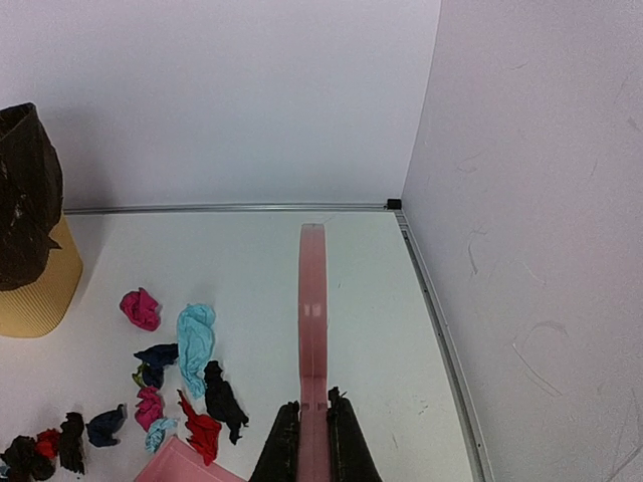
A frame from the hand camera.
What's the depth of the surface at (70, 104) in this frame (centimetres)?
52.9 centimetres

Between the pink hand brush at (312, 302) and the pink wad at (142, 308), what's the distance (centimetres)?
44.4 centimetres

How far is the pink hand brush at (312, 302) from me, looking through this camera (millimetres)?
115 millimetres

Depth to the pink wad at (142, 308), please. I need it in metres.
0.468 metres

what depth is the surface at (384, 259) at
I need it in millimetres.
601 millimetres

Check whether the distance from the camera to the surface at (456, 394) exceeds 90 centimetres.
No

